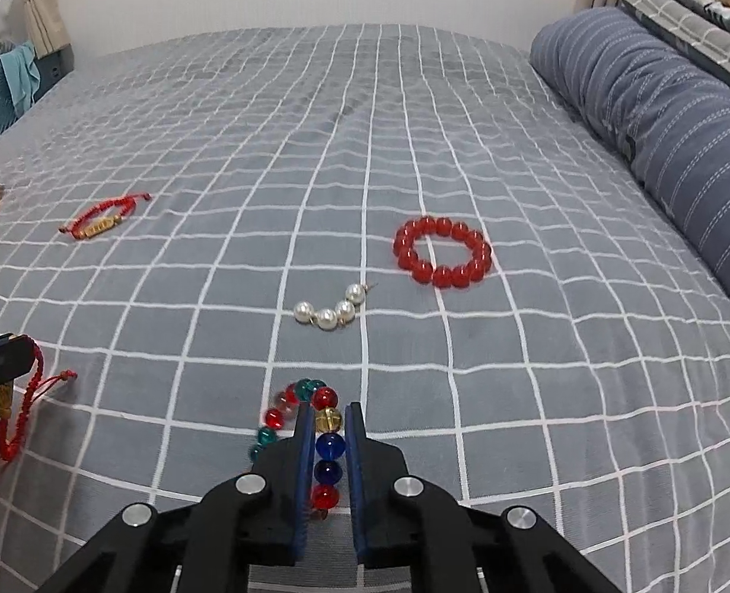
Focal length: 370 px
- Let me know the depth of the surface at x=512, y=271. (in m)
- 0.250m.
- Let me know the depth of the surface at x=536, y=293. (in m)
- 0.236m.
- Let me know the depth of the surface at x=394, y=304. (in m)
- 0.221m.
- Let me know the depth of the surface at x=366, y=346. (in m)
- 0.199m.
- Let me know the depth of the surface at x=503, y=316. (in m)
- 0.220m.
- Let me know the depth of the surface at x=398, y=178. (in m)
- 0.341m.
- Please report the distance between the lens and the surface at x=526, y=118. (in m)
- 0.550m.
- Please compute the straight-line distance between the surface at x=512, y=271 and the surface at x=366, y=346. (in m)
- 0.126m.
